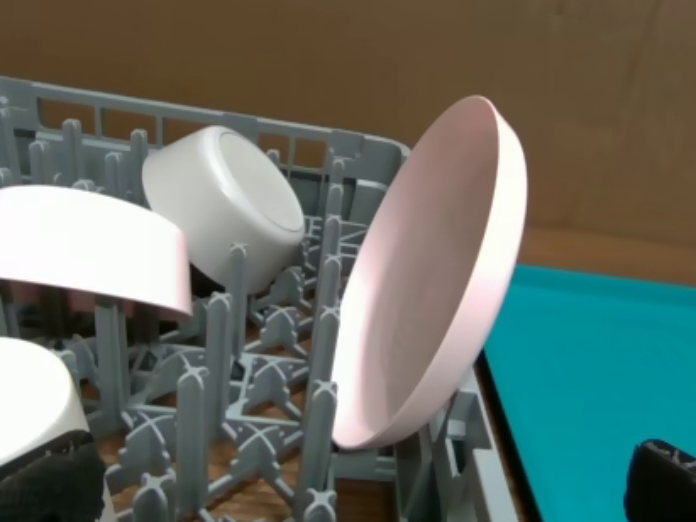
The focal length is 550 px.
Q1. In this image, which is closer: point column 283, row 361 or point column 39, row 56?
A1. point column 283, row 361

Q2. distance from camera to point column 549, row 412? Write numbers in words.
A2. three hundred sixty-one millimetres

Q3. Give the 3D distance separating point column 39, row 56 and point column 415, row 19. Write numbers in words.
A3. three hundred sixty-eight millimetres

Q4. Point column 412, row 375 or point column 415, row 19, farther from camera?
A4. point column 415, row 19

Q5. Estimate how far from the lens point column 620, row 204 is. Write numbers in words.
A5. six hundred thirty-eight millimetres

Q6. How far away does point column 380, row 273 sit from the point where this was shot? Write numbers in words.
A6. three hundred forty-nine millimetres

